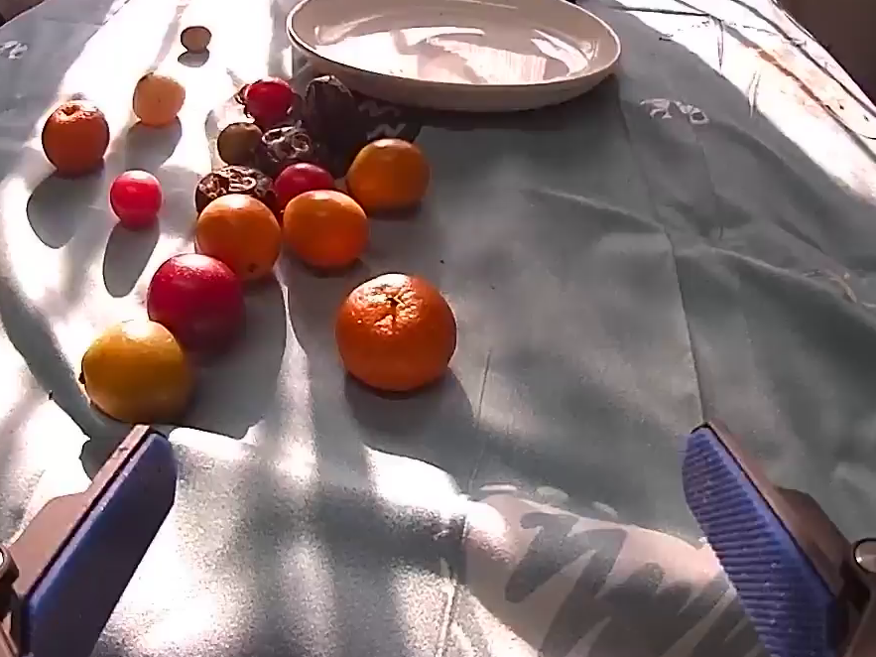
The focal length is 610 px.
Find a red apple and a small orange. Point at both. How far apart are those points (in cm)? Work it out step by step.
Red apple: at (193, 295), depth ≈ 22.3 cm
Small orange: at (398, 322), depth ≈ 21.7 cm
Gap across the image ≈ 8.0 cm
Depth gap = 22.3 − 21.7 = 0.6 cm
Total distance = √(gap across the image² + depth gap²) = √(8.0² + 0.6²) = 8.0 cm
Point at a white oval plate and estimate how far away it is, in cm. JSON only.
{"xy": [409, 40], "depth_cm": 48.6}
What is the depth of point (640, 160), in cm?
35.8
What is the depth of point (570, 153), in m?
0.36
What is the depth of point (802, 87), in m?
0.46
